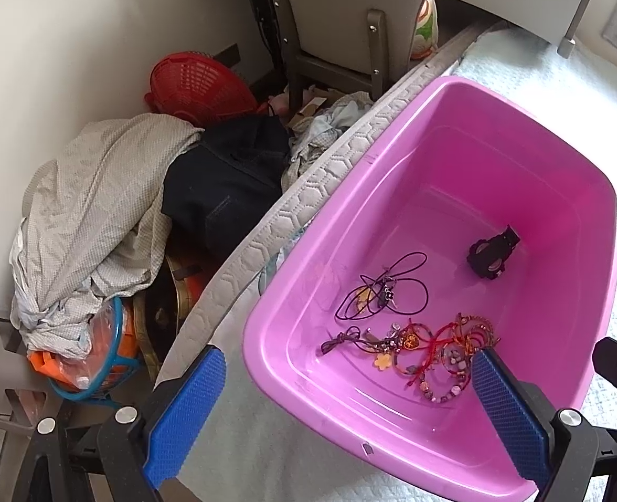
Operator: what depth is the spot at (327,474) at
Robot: About 313 millimeters from the camera.
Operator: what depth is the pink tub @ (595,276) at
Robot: About 210 millimeters from the camera.
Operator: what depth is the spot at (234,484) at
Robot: About 313 millimeters from the camera.
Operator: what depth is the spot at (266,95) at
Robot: About 1212 millimeters from the camera.
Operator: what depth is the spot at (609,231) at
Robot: About 212 millimeters from the camera.
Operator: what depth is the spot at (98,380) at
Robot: About 579 millimeters from the camera.
